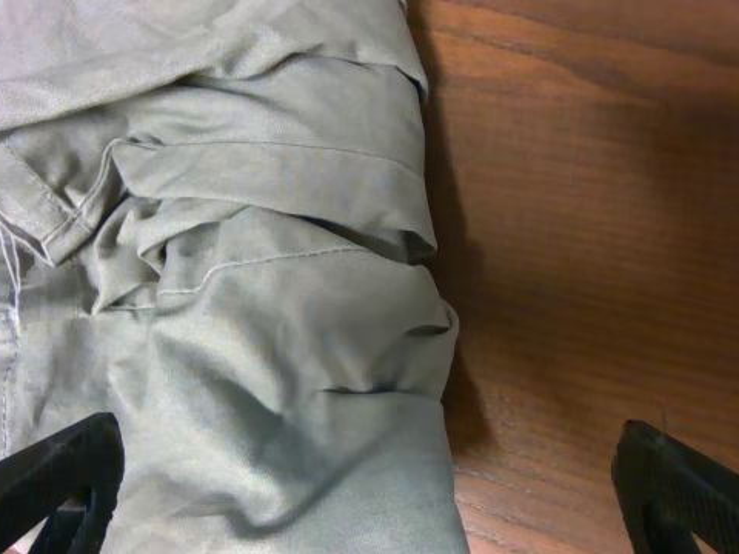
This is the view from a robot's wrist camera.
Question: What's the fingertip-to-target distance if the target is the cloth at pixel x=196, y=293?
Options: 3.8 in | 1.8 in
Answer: 3.8 in

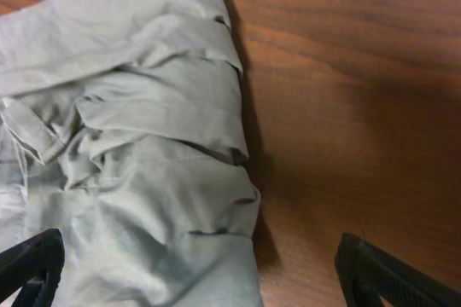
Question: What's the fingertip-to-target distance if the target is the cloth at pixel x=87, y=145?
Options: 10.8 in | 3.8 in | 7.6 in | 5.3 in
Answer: 5.3 in

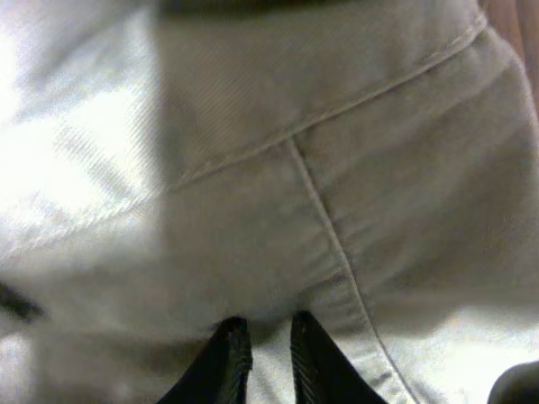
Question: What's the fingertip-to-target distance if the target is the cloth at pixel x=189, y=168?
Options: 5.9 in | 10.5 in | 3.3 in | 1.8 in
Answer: 1.8 in

